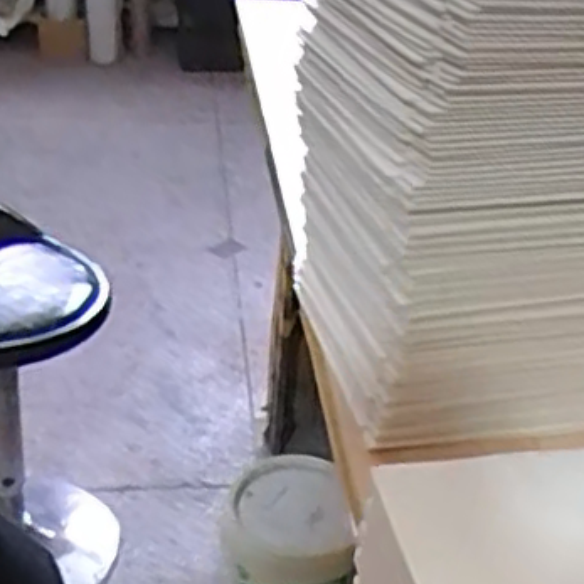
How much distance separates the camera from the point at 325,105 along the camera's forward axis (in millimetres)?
908

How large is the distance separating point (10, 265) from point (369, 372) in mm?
854

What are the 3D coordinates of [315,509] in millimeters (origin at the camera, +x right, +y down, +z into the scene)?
(40, 360, 1641)

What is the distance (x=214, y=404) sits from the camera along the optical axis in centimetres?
214.8

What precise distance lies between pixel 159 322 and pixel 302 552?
0.921 m

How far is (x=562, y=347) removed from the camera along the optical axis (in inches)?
34.90

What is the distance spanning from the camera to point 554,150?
76.7cm

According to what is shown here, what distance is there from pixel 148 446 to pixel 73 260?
2.033 feet

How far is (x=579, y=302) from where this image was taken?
2.830ft

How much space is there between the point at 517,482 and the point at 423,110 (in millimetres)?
285

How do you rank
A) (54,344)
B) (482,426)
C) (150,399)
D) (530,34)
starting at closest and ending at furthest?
1. (530,34)
2. (482,426)
3. (54,344)
4. (150,399)

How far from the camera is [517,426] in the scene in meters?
0.916

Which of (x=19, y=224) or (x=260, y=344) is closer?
(x=19, y=224)

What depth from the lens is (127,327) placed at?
2.376 m

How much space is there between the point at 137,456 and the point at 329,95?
1.322 m

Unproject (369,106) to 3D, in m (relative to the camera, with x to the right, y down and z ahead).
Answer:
(0.065, -0.156, 0.823)

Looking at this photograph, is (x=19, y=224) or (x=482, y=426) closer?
(x=482, y=426)

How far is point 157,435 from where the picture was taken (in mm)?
2090

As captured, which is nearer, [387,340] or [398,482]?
[398,482]

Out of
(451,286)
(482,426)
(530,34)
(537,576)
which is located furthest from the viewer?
(482,426)

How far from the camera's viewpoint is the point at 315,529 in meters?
1.630

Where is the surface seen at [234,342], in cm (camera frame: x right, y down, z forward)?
(-13.4, 11.8, 231.3)

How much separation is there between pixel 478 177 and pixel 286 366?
119.2cm
